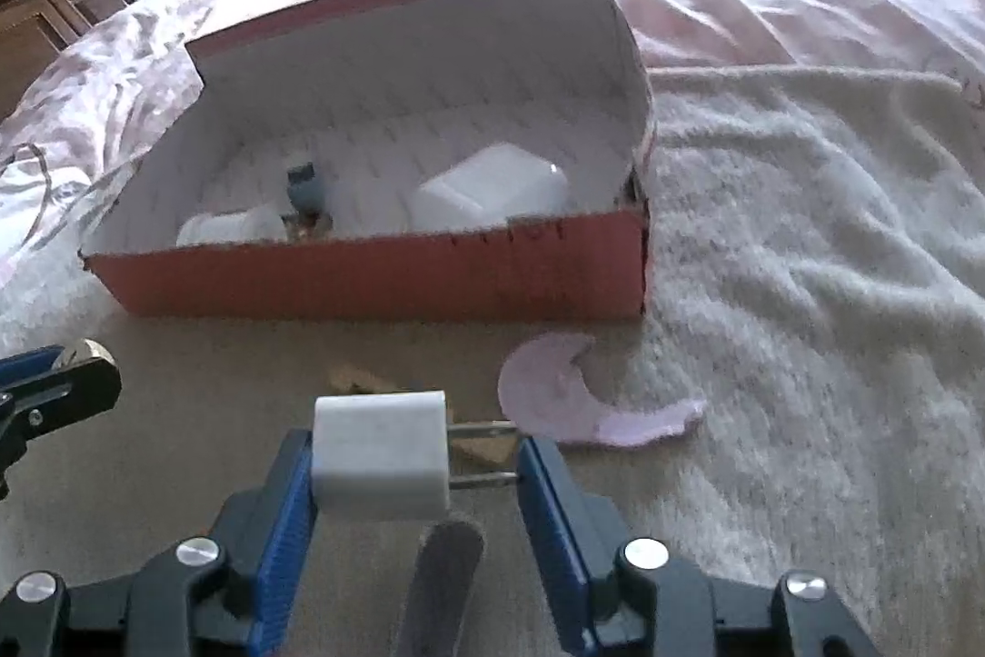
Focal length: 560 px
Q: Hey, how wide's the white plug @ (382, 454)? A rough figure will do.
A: 3 cm
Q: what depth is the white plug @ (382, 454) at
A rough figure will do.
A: 11 cm
